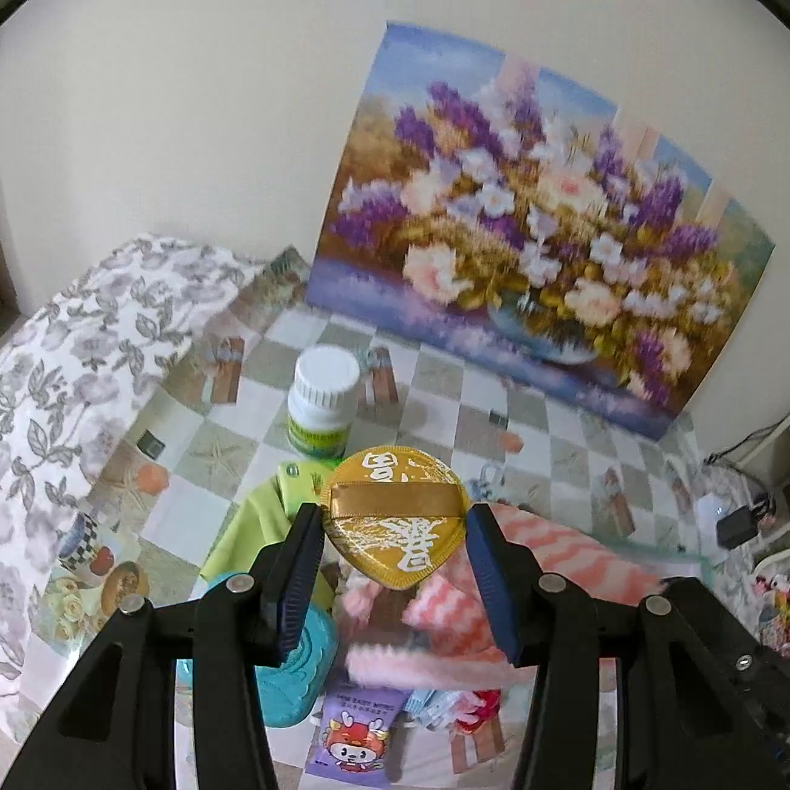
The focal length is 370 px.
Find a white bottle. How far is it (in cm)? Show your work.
Position in the image: (327, 371)
Endpoints: (288, 396), (356, 405)
Span in the image = √((356 - 288)² + (405 - 396)²) = 69 px
Real span ≈ 5.6 cm
Distance from the camera = focal length · real span / span in the image = 370 · 5.6 / 69 = 30.0 cm
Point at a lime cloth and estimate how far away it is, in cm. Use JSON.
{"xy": [259, 522], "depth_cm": 28.5}
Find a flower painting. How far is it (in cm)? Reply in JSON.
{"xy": [509, 220], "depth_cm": 37.3}
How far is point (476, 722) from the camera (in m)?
0.208
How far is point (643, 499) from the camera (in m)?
0.419
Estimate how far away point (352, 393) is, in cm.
28.6
